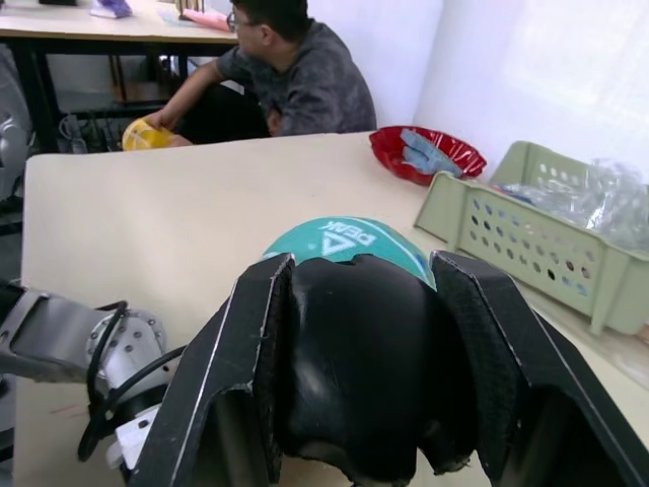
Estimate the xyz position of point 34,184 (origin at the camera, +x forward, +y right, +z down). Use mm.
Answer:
(608, -450, -88)

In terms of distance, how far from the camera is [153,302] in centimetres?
43.8

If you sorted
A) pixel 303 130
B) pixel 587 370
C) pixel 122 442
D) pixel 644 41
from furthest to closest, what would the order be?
pixel 303 130, pixel 644 41, pixel 122 442, pixel 587 370

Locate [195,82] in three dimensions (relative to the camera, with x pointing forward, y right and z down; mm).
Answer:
(1312, -430, -527)

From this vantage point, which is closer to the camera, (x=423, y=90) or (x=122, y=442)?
(x=122, y=442)

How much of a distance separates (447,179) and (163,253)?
0.393 m

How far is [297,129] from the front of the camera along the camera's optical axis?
1.010 metres

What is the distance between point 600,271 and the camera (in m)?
0.448

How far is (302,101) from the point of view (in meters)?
1.014

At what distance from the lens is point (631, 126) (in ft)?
2.149

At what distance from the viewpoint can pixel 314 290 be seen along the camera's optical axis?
0.079 m

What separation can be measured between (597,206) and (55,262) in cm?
69.5

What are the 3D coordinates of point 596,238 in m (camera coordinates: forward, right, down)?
(0.445, 0.311, -0.002)

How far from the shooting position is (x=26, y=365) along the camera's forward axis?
11.27 inches

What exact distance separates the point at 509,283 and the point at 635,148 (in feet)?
2.554

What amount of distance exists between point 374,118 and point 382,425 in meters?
1.146

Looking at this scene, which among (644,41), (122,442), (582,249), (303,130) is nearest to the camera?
(122,442)

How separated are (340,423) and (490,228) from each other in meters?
0.514

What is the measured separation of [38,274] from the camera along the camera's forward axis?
454 millimetres

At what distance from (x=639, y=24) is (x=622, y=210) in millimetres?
359

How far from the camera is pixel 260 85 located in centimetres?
122.1

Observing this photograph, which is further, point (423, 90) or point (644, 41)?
point (423, 90)

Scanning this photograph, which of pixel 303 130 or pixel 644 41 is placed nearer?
pixel 644 41
